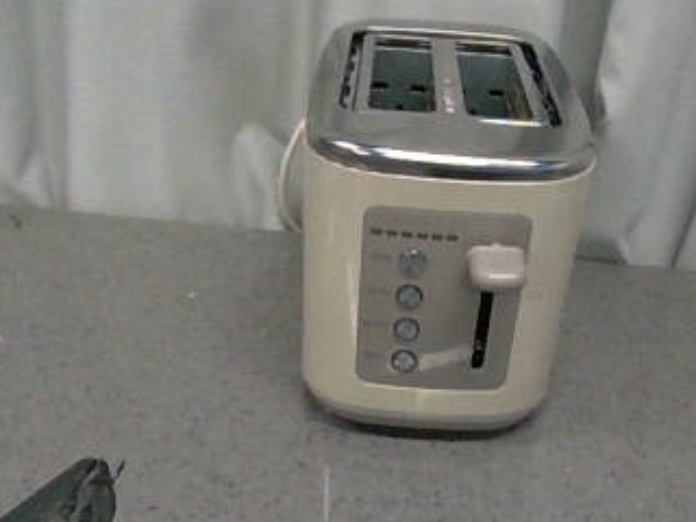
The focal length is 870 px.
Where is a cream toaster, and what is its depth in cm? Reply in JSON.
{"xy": [451, 135], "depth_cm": 43.5}
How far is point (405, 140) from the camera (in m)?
0.428
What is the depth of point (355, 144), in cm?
42.4
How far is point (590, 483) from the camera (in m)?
0.498
